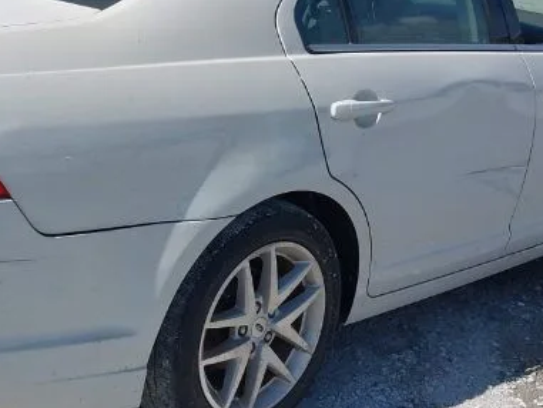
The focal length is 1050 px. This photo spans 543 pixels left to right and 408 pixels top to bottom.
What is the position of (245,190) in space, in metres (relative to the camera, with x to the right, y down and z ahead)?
(-0.07, -0.04, 2.91)

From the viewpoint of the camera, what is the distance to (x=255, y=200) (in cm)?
294

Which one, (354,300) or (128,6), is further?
(354,300)

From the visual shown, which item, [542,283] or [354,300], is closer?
[354,300]

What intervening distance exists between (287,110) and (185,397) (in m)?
0.86

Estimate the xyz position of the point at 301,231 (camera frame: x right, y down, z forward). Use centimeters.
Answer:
(9, 8, 316)

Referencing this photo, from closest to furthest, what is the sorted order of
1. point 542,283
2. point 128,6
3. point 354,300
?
point 128,6
point 354,300
point 542,283

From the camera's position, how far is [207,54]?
9.55ft

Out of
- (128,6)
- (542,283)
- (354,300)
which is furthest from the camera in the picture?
(542,283)

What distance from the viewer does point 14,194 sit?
246cm

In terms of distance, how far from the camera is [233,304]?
10.4ft

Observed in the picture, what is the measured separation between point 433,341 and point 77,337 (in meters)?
1.87

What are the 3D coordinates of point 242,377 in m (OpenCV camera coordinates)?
(-0.09, 0.53, 3.22)

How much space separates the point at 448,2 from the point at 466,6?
9cm

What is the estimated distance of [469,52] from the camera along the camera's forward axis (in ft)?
12.4

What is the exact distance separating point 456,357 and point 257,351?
3.68ft

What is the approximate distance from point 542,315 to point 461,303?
0.33 meters

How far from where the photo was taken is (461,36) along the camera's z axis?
3.83 meters

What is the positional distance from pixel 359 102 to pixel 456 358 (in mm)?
1262

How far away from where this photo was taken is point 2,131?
2.44m

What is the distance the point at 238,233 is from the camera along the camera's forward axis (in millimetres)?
2948

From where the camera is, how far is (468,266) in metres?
3.94
